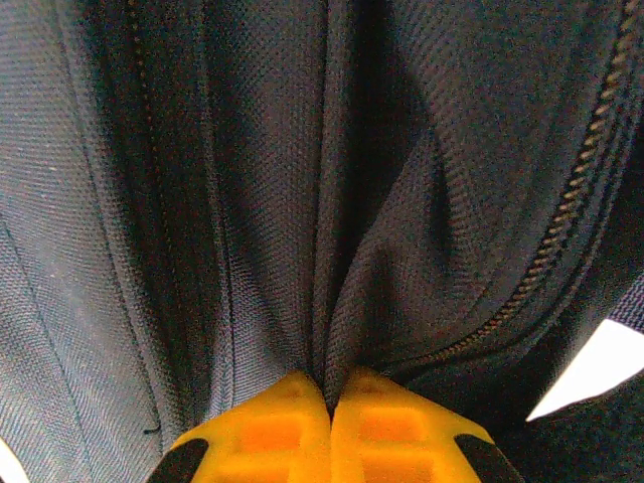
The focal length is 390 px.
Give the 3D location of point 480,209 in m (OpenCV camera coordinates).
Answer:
(0.027, -0.005, 0.068)

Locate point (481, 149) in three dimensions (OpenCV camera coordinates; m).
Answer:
(0.025, -0.015, 0.063)

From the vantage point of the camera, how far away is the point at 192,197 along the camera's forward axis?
0.080m

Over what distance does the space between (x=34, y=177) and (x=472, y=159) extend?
81 millimetres

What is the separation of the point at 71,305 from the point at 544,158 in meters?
0.102

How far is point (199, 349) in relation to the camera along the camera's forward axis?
3.85 inches

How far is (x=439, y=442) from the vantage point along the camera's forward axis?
0.061 m

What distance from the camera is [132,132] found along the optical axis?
0.069m

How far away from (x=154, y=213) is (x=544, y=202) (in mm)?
72

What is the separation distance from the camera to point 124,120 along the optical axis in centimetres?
6.7

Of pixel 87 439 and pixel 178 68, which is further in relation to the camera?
pixel 87 439

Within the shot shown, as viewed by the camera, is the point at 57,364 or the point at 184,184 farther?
the point at 57,364

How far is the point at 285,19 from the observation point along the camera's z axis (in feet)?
0.198

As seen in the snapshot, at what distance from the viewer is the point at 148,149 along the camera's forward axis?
72 mm

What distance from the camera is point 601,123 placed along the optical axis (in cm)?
5.8

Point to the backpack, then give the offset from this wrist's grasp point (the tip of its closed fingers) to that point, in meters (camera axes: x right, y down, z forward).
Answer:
[252, 181], offset (-0.015, -0.047, -0.016)

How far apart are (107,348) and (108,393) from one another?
18 millimetres

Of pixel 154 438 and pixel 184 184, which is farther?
pixel 154 438

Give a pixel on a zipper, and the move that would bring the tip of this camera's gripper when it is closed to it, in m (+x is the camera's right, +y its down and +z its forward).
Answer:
[579,191], offset (0.040, -0.044, -0.030)
